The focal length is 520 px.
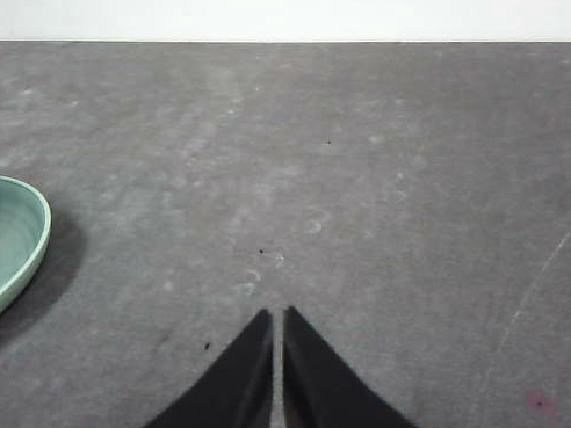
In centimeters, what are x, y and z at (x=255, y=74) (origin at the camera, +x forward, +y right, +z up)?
(60.6, -3.5, 16.3)

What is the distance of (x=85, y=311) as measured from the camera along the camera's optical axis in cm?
29.8

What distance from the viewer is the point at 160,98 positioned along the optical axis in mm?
564

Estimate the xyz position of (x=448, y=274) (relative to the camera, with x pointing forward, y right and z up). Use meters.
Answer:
(0.309, 0.095, -0.035)

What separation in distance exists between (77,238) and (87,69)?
1.238 feet

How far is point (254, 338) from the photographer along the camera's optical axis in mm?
105

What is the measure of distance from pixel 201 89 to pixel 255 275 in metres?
0.323

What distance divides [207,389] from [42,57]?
0.745 metres

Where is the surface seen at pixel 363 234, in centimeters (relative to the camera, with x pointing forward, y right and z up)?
(34.4, 5.1, -1.4)

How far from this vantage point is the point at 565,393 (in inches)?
9.44

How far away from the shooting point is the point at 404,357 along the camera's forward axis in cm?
26.0

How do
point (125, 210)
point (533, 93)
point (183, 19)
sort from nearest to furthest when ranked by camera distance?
point (125, 210), point (533, 93), point (183, 19)

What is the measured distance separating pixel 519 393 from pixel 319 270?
12.2cm

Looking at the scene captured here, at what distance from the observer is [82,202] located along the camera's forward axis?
1.298ft

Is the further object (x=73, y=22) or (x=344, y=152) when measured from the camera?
(x=73, y=22)

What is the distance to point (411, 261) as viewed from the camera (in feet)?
1.047

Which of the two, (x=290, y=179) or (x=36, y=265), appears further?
(x=290, y=179)

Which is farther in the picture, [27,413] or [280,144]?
[280,144]

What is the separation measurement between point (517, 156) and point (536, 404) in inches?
9.21

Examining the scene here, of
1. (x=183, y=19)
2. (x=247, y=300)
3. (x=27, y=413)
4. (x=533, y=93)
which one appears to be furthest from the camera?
(x=183, y=19)

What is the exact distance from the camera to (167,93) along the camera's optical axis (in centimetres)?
57.6

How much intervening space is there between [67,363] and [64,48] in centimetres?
60.6

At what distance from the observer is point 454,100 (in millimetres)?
513
